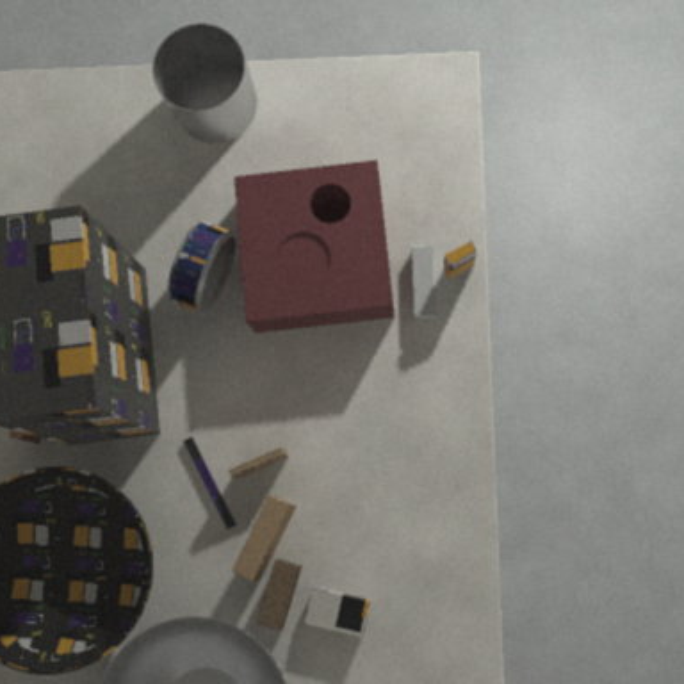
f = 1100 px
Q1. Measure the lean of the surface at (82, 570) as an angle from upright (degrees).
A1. 90 deg

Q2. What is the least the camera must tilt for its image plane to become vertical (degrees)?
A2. 79 deg

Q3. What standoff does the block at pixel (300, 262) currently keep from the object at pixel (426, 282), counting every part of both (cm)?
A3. 1.9cm

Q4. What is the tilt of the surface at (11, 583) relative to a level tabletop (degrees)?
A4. 29 deg

